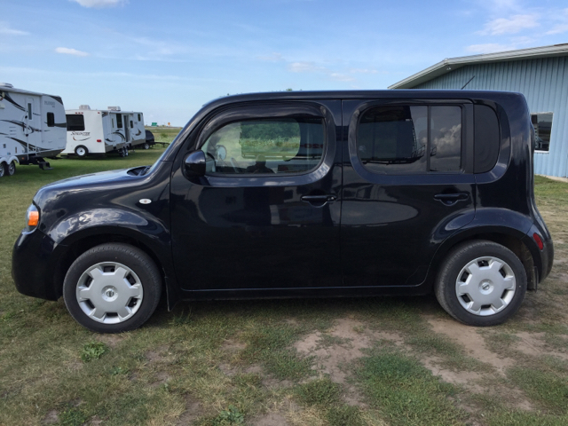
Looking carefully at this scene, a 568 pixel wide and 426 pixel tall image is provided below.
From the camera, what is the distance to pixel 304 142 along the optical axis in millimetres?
3650

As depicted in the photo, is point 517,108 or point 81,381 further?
point 517,108

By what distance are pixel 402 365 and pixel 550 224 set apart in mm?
5610

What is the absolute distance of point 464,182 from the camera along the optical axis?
12.1 ft

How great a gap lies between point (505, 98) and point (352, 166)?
4.53 feet

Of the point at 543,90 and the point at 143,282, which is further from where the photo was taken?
the point at 543,90

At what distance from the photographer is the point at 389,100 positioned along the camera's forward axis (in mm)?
3654

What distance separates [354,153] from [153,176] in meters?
1.59

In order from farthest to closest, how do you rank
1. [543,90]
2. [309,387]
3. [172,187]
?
[543,90]
[172,187]
[309,387]

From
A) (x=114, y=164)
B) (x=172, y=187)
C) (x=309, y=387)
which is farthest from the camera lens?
(x=114, y=164)

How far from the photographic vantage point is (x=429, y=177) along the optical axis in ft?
12.1

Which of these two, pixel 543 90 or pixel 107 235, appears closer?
pixel 107 235

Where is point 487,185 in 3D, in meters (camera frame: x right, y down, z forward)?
(1.63, -0.22, 3.69)

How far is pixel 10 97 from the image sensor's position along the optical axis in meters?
14.5

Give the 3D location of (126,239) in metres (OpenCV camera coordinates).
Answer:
(-1.29, 0.21, 3.78)

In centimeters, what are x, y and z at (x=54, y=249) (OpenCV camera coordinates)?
(-179, 29, 360)

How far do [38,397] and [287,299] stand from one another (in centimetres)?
221

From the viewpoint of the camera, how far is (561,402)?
272 cm

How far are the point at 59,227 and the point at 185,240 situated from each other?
3.22ft

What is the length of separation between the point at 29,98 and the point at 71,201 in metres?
14.6

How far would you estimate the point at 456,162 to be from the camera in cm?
371

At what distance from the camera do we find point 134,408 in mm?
2697

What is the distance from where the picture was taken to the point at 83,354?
3.30 metres
